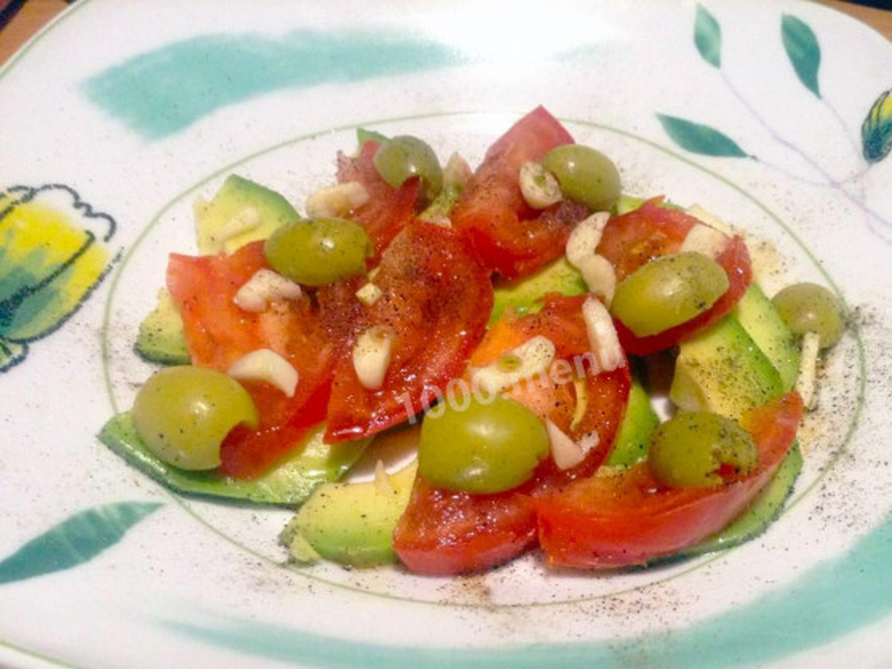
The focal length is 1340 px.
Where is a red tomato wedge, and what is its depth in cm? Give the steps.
Position in the image: (510, 512)
Opposite edges: (437, 573), (584, 298)
Apparent span = sqrt((584 - 437)^2 + (573 - 298)^2) = 312 px
True span ≈ 5.7 cm
Distance from the camera = focal length * true span / apparent span = 1340 * 5.7 / 312 = 24.5 cm
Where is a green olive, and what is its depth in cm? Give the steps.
Position in the image: (481, 447)
Opposite edges: (419, 453), (547, 439)
Apparent span = sqrt((547 - 419)^2 + (453 - 439)^2) = 129 px
True span ≈ 2.3 cm
Distance from the camera = focal length * true span / apparent span = 1340 * 2.3 / 129 = 23.9 cm
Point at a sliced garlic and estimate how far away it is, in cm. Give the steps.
Position in the image: (513, 365)
Opposite edges: (472, 384), (555, 348)
Apparent span = sqrt((555 - 472)^2 + (384 - 348)^2) = 90 px
True span ≈ 1.7 cm
Distance from the camera = focal length * true span / apparent span = 1340 * 1.7 / 90 = 25.3 cm
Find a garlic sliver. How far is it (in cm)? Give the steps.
Position in the image: (267, 370)
Opposite edges: (232, 364), (298, 380)
Apparent span = sqrt((298 - 232)^2 + (380 - 364)^2) = 68 px
True span ≈ 1.3 cm
Distance from the camera = focal length * true span / apparent span = 1340 * 1.3 / 68 = 25.6 cm
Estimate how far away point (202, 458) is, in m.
0.245
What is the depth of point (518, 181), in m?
0.292
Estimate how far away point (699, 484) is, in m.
0.236
